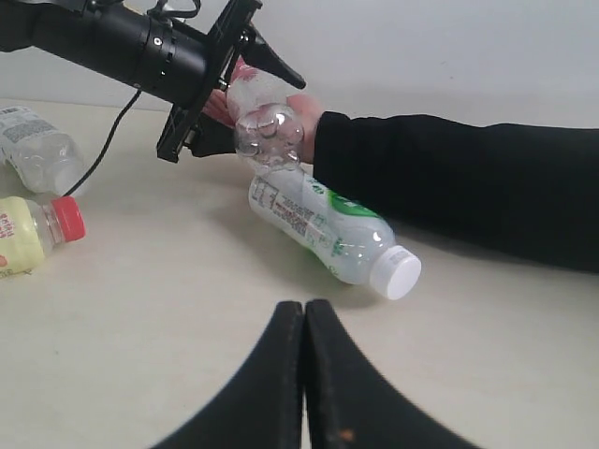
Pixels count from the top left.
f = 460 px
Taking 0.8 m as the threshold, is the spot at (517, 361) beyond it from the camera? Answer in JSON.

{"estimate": false}

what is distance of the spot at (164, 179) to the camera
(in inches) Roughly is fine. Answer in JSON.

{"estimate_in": 22}

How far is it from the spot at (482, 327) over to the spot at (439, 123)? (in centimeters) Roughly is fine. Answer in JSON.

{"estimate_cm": 19}

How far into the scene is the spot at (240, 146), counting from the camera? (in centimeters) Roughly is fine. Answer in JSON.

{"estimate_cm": 41}

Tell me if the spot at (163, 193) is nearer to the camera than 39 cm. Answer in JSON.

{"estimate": false}

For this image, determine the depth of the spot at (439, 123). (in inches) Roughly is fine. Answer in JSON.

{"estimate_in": 17}

